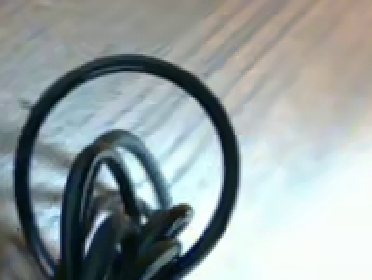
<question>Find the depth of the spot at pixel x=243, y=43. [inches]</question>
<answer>9.6 inches or so.</answer>
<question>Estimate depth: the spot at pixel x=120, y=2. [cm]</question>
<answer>Looks like 19.2 centimeters.</answer>
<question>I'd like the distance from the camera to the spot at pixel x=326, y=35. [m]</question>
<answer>0.296 meters from the camera.</answer>
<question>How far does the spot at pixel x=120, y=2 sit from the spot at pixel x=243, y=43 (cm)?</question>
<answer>I'd say 6.5 centimeters.</answer>
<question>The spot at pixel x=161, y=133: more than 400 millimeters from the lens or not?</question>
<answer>no</answer>
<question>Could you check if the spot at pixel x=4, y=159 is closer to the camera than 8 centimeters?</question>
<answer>no</answer>
